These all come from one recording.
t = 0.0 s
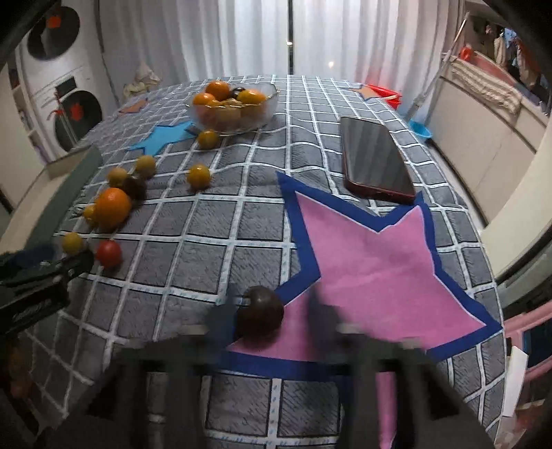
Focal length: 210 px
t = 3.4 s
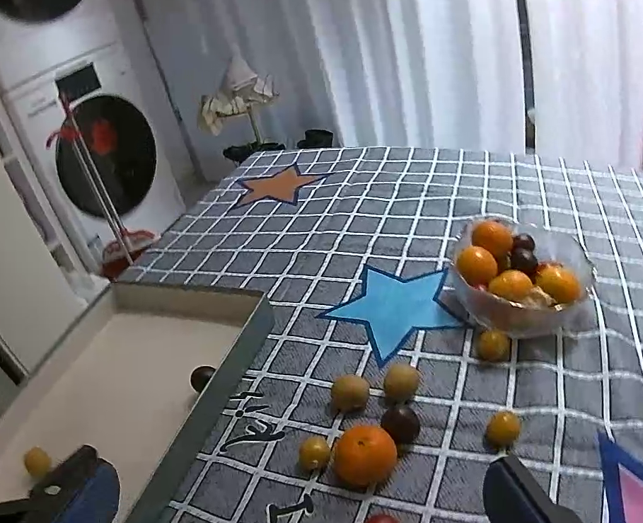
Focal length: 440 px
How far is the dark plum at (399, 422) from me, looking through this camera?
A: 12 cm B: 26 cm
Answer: B
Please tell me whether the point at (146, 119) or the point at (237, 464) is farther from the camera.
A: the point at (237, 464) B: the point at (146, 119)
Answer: B
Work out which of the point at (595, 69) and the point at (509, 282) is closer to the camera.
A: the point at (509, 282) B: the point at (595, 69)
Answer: A
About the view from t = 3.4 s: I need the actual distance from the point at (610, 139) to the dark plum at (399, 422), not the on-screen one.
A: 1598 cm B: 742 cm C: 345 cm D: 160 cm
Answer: D
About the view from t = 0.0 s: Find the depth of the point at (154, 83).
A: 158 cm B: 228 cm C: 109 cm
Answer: C
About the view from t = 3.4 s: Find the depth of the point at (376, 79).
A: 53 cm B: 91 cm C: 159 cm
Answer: C
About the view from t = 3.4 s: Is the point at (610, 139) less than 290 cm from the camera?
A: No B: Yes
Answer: B
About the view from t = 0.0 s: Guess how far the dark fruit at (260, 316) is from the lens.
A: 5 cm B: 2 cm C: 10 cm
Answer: C
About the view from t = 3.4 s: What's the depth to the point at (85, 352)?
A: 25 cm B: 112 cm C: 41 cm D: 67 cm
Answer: C
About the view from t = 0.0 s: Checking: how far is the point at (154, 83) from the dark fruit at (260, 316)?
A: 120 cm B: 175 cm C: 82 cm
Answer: B
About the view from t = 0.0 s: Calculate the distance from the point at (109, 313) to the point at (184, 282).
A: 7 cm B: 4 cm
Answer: A
